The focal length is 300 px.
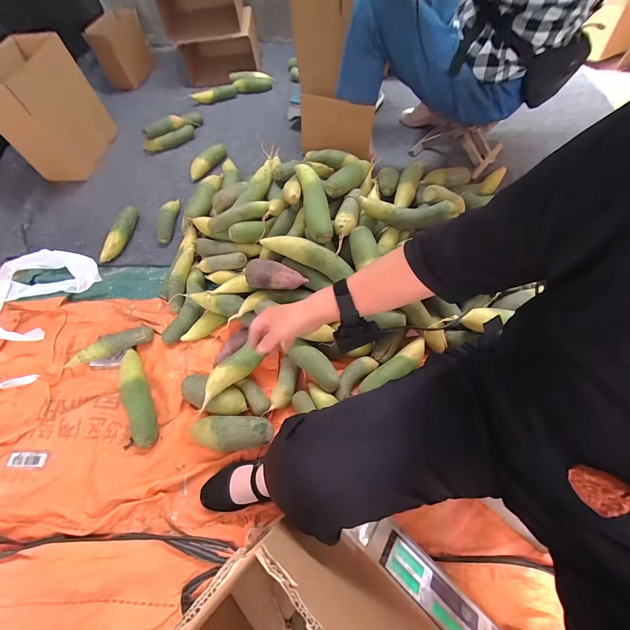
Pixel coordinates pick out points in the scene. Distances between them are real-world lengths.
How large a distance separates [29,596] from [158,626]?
26.3 cm

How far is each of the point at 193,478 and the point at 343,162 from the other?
1.058 metres

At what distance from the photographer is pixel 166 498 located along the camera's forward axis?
66.4 cm

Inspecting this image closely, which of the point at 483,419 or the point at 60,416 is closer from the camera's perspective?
the point at 483,419

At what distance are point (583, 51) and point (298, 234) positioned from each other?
0.867 metres

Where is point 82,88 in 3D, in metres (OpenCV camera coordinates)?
(-0.996, -0.968, 1.290)

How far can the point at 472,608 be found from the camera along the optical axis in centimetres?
53.7

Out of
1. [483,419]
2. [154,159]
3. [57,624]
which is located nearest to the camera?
[483,419]

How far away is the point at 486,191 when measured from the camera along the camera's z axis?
3.335ft

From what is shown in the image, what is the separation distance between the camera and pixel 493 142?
1192 mm

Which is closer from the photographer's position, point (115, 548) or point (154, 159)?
point (115, 548)

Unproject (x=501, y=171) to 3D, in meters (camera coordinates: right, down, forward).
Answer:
(0.651, -0.502, 1.052)

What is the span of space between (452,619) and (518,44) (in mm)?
1206

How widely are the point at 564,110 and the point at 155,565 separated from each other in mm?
2010

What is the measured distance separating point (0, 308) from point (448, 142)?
5.365 ft

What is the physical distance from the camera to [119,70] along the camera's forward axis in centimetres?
169.2

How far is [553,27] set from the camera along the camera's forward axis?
69.3 cm

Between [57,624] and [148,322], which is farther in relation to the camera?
[148,322]

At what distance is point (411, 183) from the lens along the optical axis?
2.857 ft

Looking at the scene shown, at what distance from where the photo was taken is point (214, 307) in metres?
0.807

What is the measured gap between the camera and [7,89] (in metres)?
1.028

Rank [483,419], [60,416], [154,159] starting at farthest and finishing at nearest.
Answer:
1. [154,159]
2. [60,416]
3. [483,419]

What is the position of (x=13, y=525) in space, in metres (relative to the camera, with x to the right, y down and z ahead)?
(-0.657, 0.460, 0.658)
